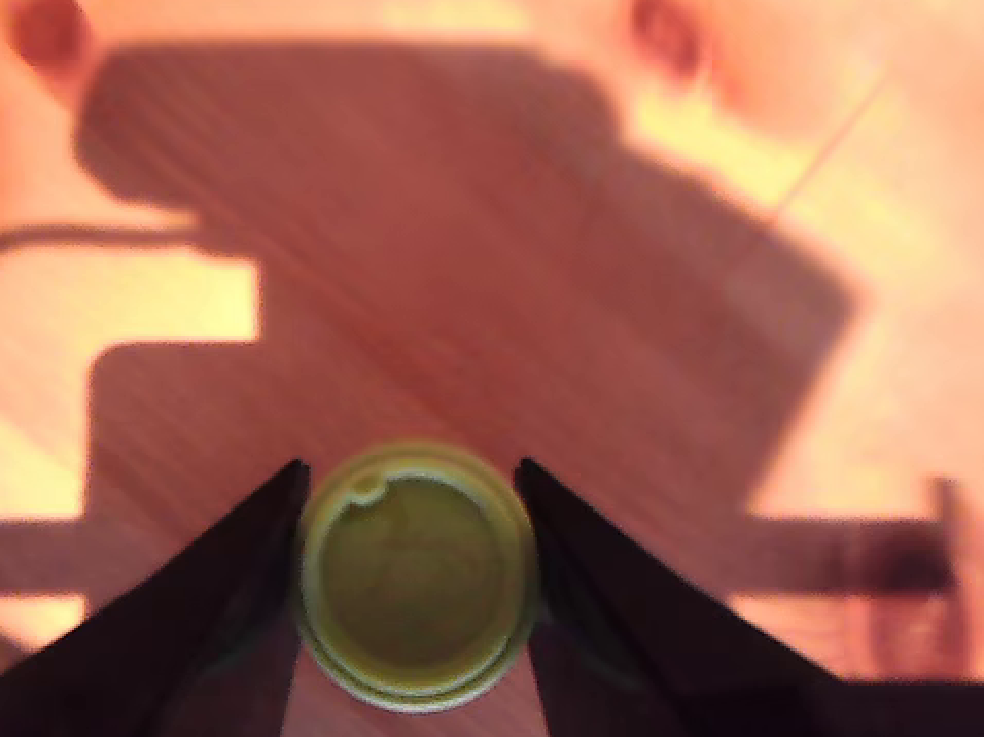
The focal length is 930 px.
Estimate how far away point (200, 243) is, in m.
0.160
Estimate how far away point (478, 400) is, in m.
0.158
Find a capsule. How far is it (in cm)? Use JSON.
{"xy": [408, 575], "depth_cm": 11.3}
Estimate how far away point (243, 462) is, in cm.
15.8
